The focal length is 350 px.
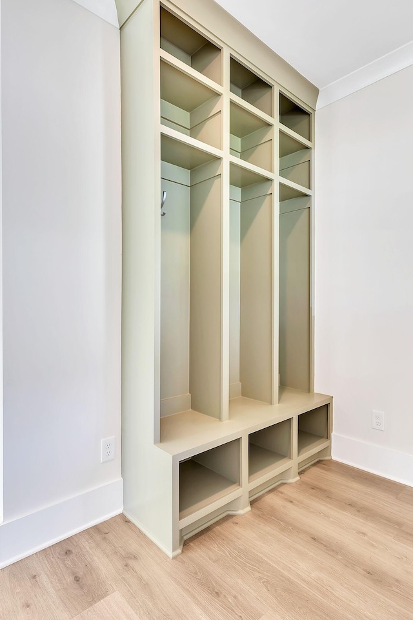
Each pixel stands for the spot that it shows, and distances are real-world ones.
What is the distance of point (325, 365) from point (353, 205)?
111cm

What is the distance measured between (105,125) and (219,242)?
816mm

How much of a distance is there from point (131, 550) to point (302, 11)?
2691 millimetres

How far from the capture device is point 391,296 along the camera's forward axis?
2.13 m

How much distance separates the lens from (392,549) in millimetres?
1507

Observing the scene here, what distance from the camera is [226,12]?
5.87 feet

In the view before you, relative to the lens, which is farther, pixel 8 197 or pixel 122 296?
pixel 122 296

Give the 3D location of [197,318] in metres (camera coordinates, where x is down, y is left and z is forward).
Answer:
(0.05, 0.06, 2.09)

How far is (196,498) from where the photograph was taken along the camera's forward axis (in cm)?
167

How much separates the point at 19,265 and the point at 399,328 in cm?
207

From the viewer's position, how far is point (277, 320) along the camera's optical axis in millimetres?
2221

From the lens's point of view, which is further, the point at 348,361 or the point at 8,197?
the point at 348,361

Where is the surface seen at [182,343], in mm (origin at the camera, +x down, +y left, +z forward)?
(206, 146, 2176)

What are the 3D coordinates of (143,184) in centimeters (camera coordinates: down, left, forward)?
(-59, 30, 166)

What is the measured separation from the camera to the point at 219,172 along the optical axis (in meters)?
1.90

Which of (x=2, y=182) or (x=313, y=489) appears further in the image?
(x=313, y=489)

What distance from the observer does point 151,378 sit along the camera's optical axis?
162cm

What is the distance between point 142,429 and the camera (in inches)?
66.1

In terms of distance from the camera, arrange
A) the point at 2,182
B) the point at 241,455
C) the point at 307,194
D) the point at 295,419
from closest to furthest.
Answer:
1. the point at 2,182
2. the point at 241,455
3. the point at 295,419
4. the point at 307,194

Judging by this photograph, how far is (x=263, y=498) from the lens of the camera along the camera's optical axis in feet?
6.28

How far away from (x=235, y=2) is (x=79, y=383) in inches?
79.5

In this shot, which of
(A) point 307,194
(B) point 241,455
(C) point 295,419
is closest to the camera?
(B) point 241,455

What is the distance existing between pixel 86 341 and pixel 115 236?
559mm
